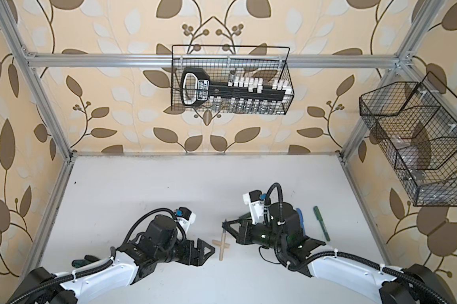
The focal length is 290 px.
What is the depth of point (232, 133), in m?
1.183
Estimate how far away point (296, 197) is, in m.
1.091
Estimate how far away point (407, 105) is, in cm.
86.5
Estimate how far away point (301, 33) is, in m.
0.873
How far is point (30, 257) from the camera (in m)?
0.990
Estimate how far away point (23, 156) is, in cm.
96.9
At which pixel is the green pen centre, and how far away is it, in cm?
(316, 209), 104.6 cm
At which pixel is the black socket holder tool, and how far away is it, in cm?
(196, 88), 84.8 cm
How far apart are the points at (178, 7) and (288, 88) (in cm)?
38.9
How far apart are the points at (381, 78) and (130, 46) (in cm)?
84.0
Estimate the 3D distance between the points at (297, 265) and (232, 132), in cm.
66.4
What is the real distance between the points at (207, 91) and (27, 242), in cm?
78.5
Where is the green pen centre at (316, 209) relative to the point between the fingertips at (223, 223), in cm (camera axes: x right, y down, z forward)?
35.5, -2.2, 19.4
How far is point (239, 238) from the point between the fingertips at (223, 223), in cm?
10.5
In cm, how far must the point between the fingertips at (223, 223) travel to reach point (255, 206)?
11.4
